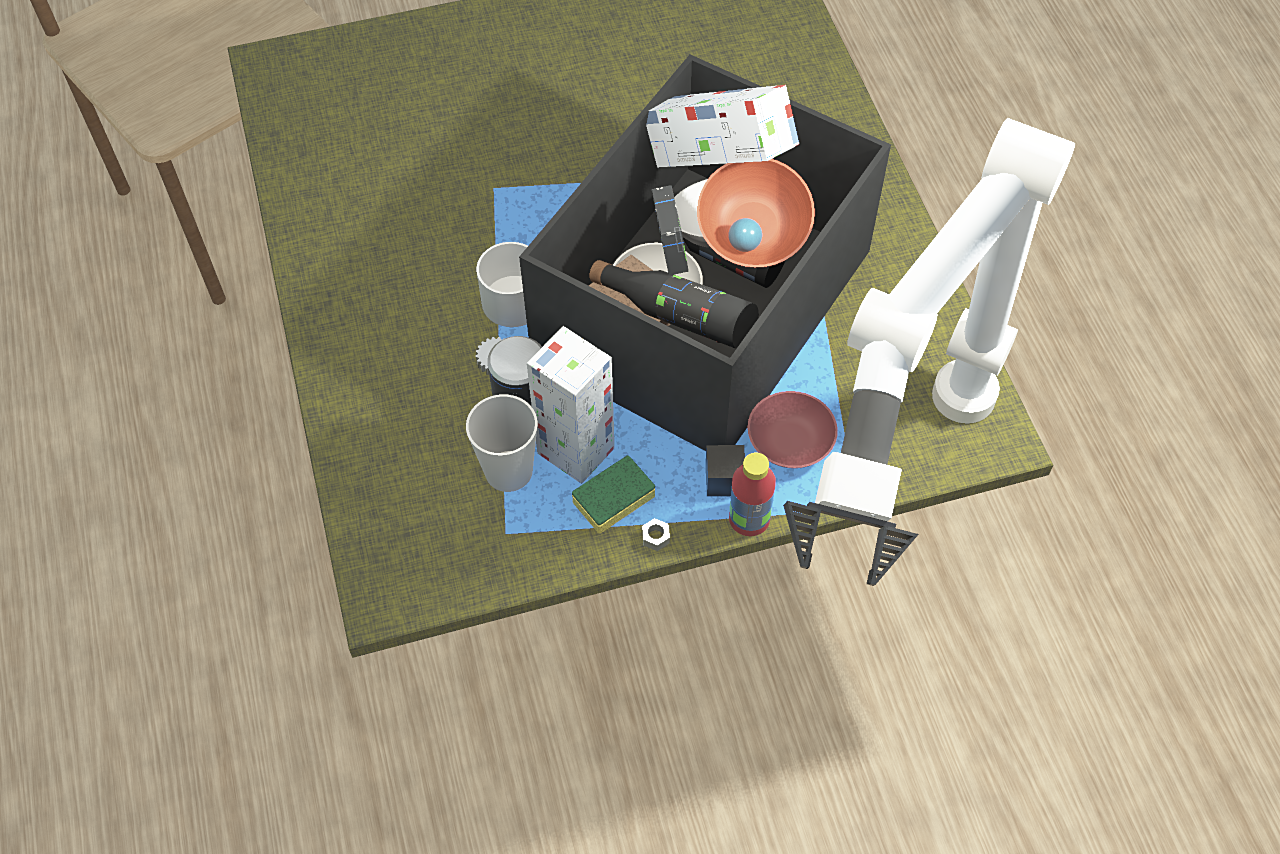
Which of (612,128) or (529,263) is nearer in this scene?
(529,263)

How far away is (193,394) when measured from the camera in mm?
2987

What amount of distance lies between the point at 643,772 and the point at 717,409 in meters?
0.957

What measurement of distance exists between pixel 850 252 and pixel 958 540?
961mm

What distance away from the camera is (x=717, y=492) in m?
1.909

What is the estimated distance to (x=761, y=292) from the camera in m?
2.081

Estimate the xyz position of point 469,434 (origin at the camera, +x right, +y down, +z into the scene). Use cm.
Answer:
(-20.6, 0.9, 183.4)

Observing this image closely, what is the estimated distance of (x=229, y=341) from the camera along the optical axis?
3.053 metres

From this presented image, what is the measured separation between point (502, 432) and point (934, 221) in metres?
1.580

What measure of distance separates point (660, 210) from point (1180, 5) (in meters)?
2.187

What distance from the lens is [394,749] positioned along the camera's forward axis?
2.607 m

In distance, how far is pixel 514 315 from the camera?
203.2 cm

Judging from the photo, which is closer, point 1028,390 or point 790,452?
point 790,452

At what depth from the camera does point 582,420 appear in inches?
71.24

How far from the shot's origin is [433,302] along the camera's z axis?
6.816 feet

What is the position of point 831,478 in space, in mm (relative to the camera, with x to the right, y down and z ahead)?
(181, 49, 1434)

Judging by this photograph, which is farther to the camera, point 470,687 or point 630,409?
point 470,687
